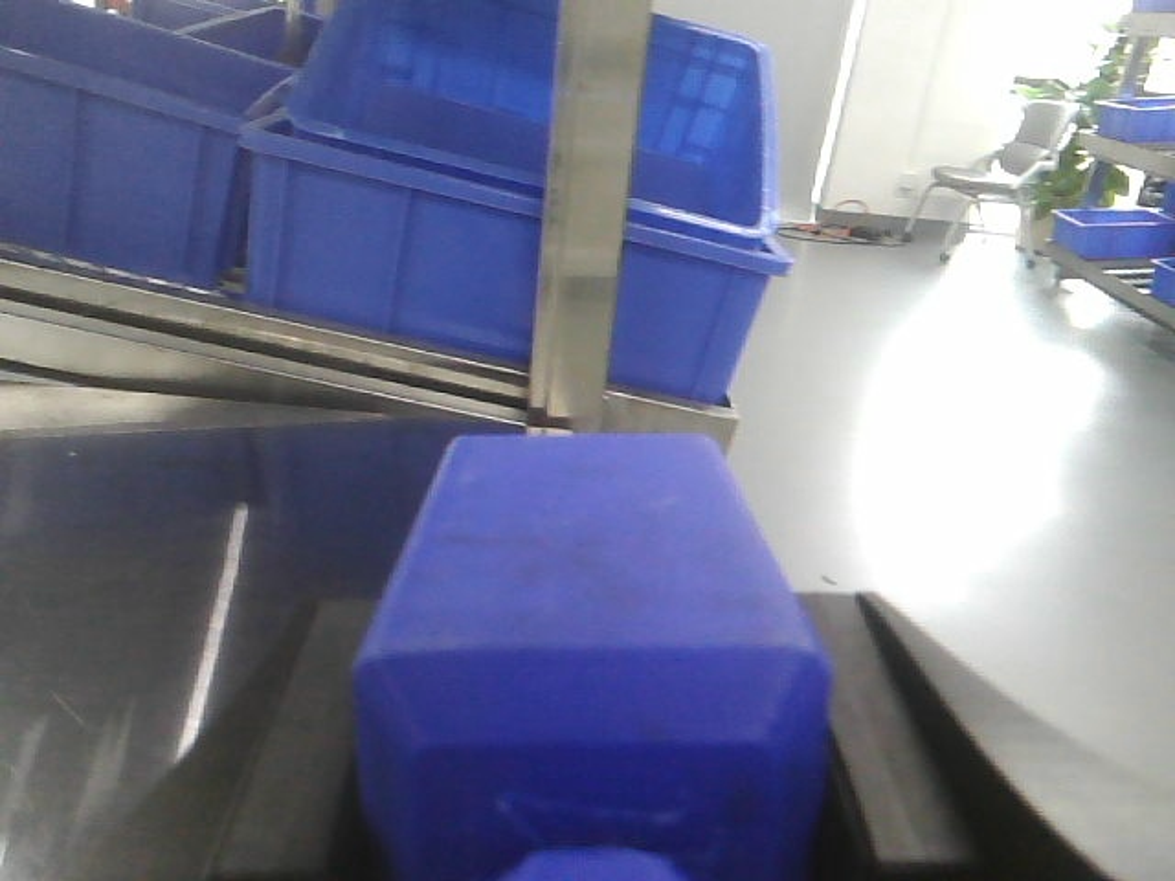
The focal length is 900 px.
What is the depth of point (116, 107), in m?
0.771
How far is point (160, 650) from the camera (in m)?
0.461
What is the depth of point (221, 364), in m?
0.750
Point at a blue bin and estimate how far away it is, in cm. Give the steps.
Position in the image: (593, 665)
Edge pixels: (358, 657), (825, 657)
Size in pixels = 825 − 358 = 467 px
True size ≈ 3.9 cm
Depth = focal length × true size ÷ size in pixels = 900 × 3.9 ÷ 467 = 7.5 cm
